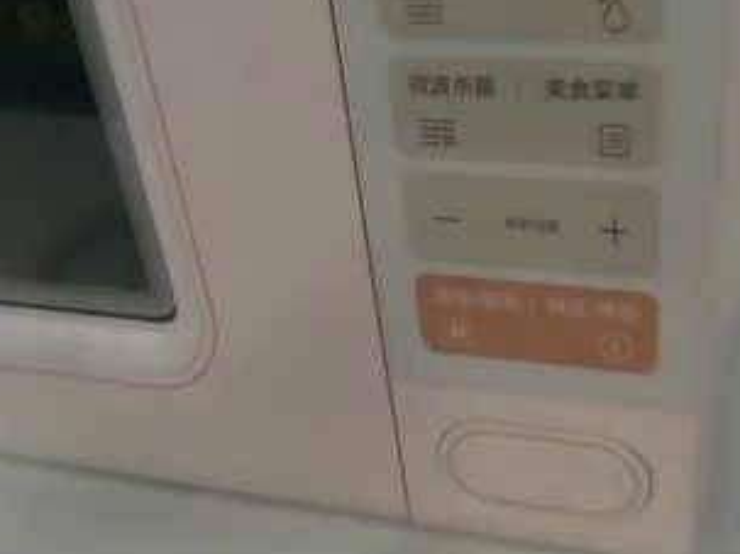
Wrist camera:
the button located at (548, 472) end-to-end length:
6 cm
longest side of the orange key located at (543, 325):
6 cm
the orange key located at (543, 325) distance from lens:
23 cm
depth of the button located at (548, 472):
26 cm
